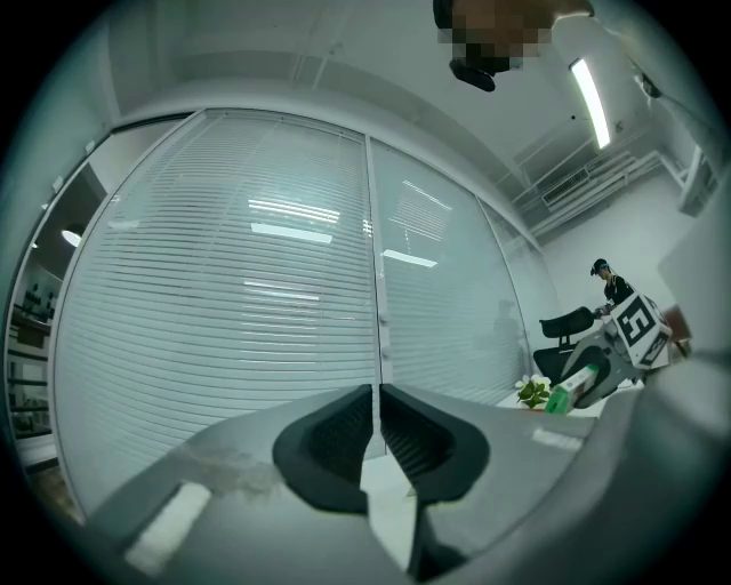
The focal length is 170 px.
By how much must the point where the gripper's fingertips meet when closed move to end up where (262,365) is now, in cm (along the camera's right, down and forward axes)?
(-25.6, 11.6, 24.4)

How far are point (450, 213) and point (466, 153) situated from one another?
174.6 cm

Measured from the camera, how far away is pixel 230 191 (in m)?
0.462

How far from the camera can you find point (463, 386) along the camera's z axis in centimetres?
54.1

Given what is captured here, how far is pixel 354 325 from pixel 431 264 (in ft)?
1.380

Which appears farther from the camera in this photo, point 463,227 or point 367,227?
point 463,227

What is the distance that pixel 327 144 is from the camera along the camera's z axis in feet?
2.497

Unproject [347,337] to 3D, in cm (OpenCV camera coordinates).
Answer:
(-5.3, 12.1, 45.9)

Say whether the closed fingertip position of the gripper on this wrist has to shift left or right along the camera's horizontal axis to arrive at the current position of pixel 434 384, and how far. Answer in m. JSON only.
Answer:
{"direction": "right", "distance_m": 0.210}

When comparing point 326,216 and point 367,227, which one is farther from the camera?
point 367,227

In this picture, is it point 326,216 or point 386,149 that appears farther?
point 386,149

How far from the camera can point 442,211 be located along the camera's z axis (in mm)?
900

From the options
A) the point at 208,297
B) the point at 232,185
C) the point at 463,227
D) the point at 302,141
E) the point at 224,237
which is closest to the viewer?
the point at 208,297

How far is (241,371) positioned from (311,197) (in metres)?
0.609

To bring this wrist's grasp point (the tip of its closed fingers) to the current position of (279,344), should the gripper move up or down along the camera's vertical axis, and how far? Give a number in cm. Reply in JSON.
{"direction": "down", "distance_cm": 7.2}

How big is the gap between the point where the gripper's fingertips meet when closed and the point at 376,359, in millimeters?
373

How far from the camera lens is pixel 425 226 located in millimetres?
768

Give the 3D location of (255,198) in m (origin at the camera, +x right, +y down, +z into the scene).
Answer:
(-0.390, -0.332, 0.493)

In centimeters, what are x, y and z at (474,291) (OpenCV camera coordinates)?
(51.7, -0.7, 75.3)

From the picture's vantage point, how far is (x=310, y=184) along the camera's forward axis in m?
0.605

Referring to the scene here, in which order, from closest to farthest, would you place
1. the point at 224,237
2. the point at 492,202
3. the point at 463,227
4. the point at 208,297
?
1. the point at 208,297
2. the point at 224,237
3. the point at 463,227
4. the point at 492,202

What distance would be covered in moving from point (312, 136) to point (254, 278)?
90.7 cm

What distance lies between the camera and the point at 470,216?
3.460 feet

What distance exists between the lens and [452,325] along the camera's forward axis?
619 mm

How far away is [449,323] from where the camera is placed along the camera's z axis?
0.613 meters

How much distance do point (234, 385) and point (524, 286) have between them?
5.967 feet

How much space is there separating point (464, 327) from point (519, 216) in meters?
2.750
